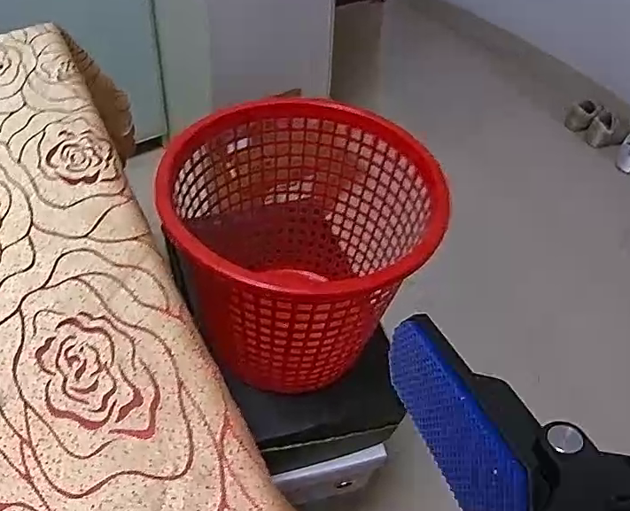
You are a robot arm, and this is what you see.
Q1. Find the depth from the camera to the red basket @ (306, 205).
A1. About 0.508 m.

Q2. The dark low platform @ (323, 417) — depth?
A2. The camera is 0.455 m from the dark low platform @ (323, 417).

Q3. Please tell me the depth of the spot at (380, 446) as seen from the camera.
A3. Depth: 0.543 m.

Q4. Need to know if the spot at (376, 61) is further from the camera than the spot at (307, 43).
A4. Yep.

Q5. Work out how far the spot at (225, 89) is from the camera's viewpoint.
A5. The spot at (225, 89) sits about 1.121 m away.

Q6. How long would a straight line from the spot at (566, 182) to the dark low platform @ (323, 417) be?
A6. Estimated: 1.331 m.

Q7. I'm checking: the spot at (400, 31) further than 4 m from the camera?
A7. Nope.

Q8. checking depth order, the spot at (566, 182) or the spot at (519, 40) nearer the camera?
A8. Should be the spot at (566, 182).

